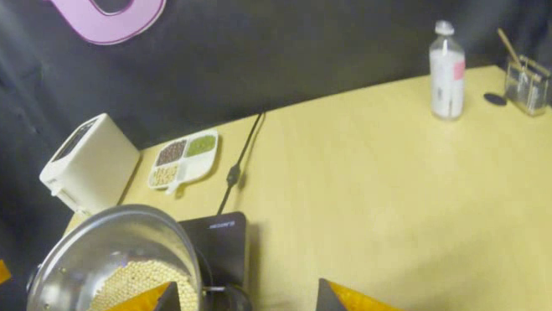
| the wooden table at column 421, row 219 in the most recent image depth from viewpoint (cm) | 26 |
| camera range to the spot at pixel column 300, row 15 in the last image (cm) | 40 |
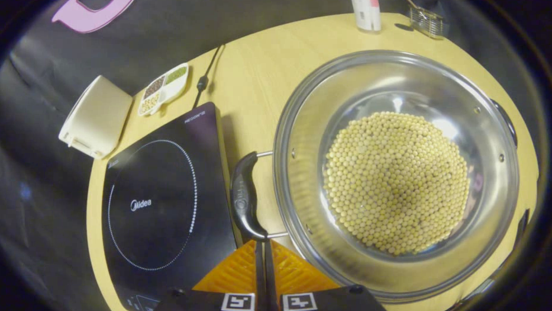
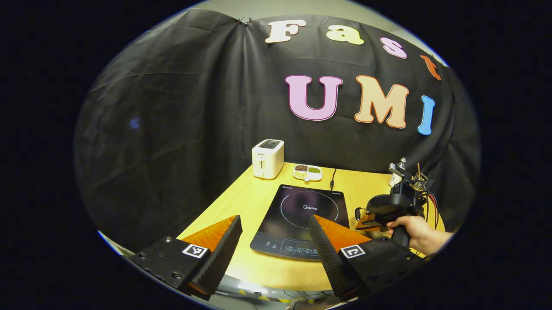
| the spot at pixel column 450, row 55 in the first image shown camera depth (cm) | 29 |
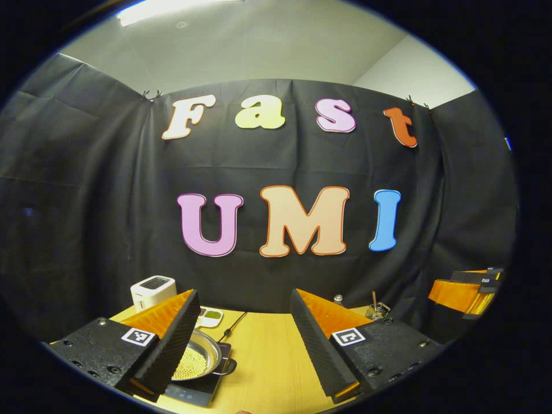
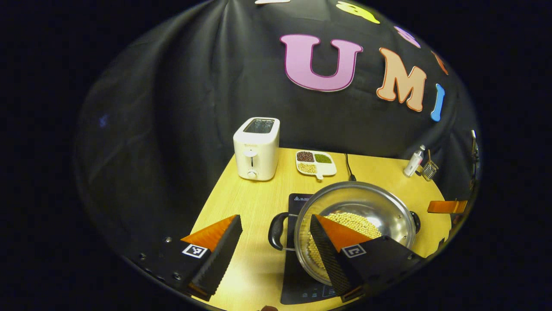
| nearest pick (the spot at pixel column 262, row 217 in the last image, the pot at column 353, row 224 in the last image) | pot at column 353, row 224 in the last image |
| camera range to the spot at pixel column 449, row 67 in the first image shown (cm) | 30 |
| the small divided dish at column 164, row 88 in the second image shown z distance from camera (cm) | 37 |
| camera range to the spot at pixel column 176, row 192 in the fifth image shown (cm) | 43 |
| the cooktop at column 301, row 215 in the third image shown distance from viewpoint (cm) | 39 |
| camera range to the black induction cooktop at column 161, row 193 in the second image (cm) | 19 |
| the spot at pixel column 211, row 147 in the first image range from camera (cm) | 46 |
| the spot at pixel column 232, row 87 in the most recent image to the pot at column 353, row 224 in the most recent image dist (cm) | 64 |
